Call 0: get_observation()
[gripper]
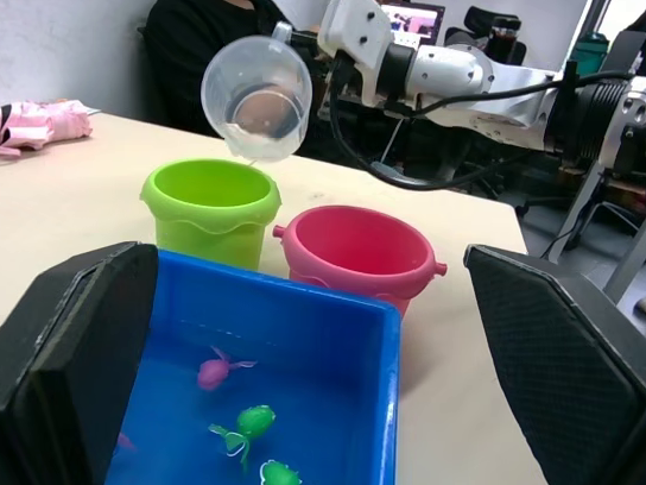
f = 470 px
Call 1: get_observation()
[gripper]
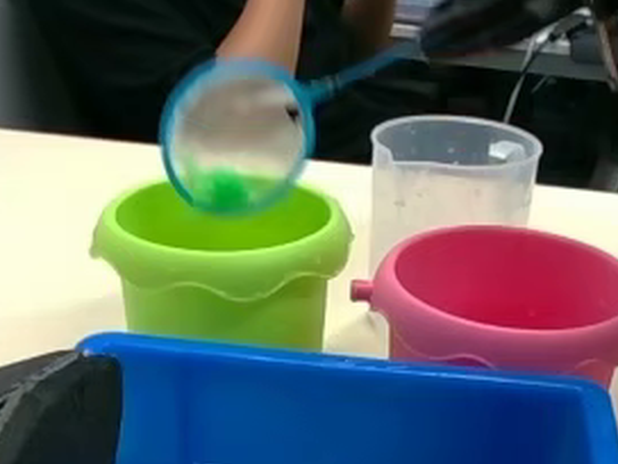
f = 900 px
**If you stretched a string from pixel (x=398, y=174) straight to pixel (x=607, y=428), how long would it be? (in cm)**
It's about 24.9 centimeters.

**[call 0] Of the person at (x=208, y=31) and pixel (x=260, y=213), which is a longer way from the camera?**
The person at (x=208, y=31), it's more distant.

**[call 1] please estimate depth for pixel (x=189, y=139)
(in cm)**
It's roughly 43.5 centimeters from the lens.

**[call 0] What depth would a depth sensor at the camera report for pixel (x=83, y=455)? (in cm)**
I'd estimate 6.4 centimeters.

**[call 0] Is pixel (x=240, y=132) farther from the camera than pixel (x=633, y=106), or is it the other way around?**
It's pixel (x=240, y=132).

